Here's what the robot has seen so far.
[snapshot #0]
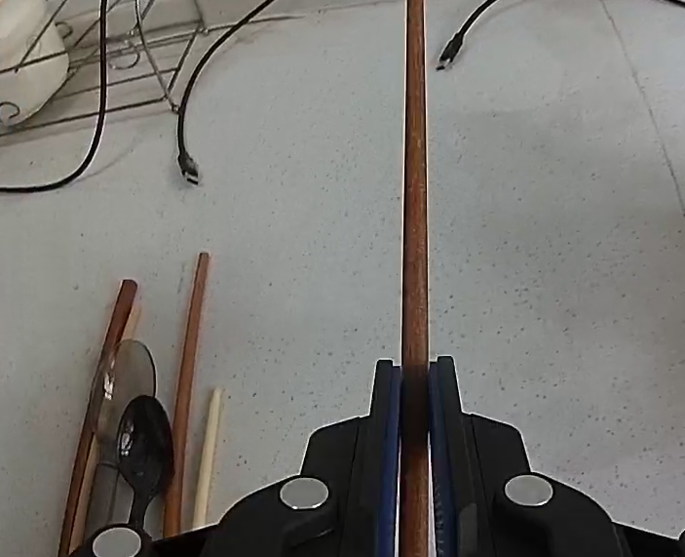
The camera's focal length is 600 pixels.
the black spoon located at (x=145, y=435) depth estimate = 240mm
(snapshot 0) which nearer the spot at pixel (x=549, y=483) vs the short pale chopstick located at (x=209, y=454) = the spot at pixel (x=549, y=483)
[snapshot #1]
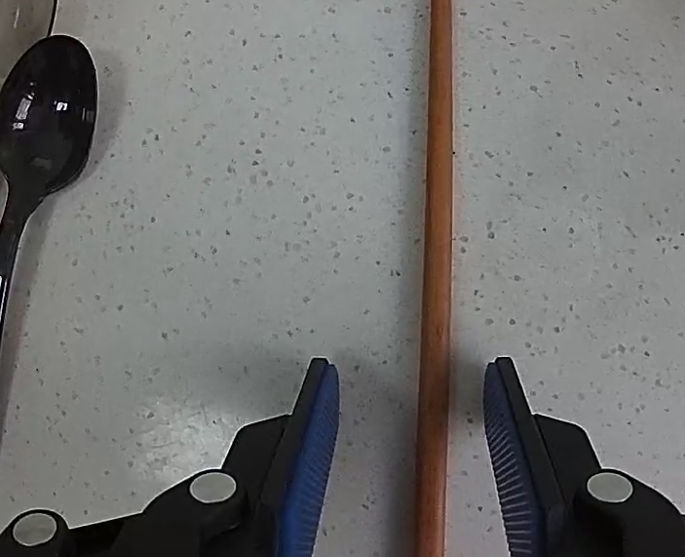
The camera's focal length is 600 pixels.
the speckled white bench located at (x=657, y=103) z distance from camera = 135mm
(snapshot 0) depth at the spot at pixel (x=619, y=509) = 194mm
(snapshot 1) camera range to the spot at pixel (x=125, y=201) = 146mm
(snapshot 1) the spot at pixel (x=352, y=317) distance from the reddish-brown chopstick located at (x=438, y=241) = 26mm
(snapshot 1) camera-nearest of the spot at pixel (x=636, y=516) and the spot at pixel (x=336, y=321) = the spot at pixel (x=636, y=516)
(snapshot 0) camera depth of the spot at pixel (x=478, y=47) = 353mm
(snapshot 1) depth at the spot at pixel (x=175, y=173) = 146mm
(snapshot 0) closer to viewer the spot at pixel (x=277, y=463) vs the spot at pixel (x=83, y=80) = the spot at pixel (x=277, y=463)
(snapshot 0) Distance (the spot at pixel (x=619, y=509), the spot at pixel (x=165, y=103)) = 365mm
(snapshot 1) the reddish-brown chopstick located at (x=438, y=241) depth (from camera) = 135mm
